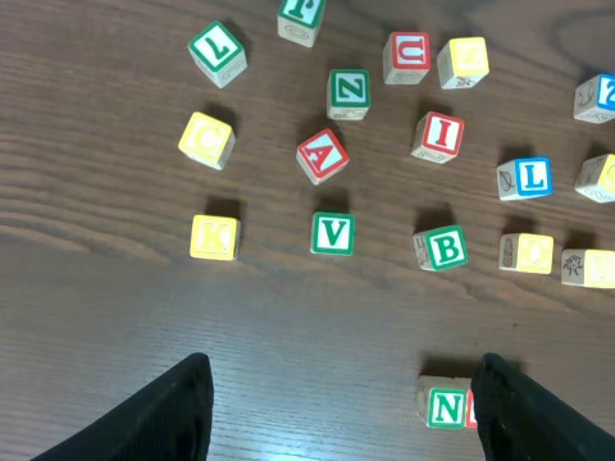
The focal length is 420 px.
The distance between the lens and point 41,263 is 32.6 cm.
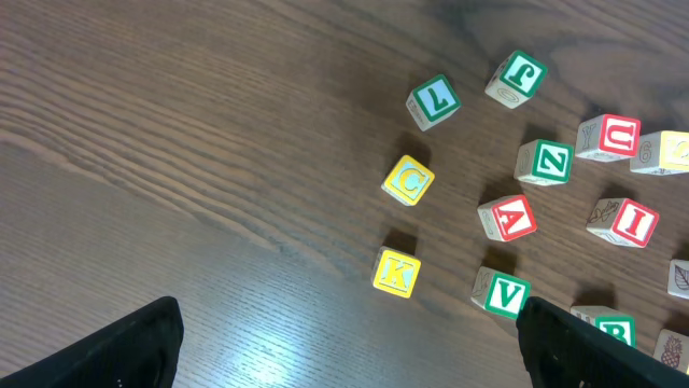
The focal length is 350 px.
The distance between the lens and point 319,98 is 30.4 cm.
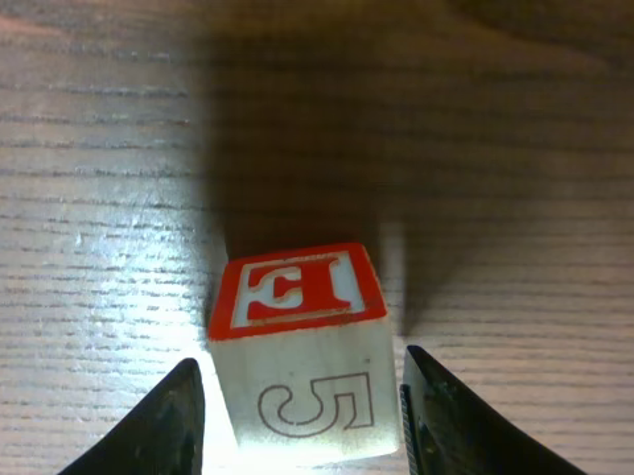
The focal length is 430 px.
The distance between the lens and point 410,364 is 9.1 cm.
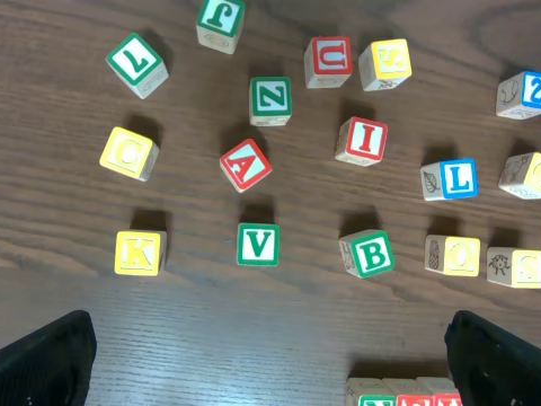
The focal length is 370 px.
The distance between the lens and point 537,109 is 30.3 cm.
